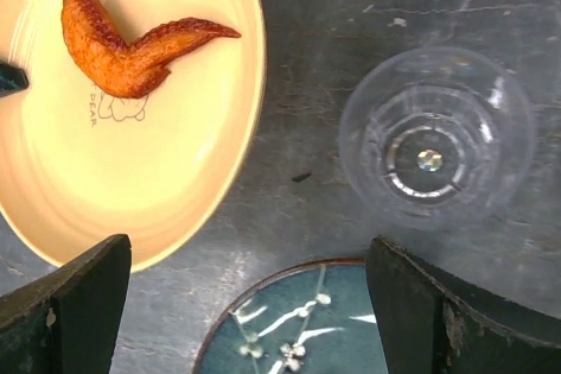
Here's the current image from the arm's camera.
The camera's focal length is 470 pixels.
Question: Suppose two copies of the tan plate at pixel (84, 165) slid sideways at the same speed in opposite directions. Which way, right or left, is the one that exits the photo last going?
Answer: right

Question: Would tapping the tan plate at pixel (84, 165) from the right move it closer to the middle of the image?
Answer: no

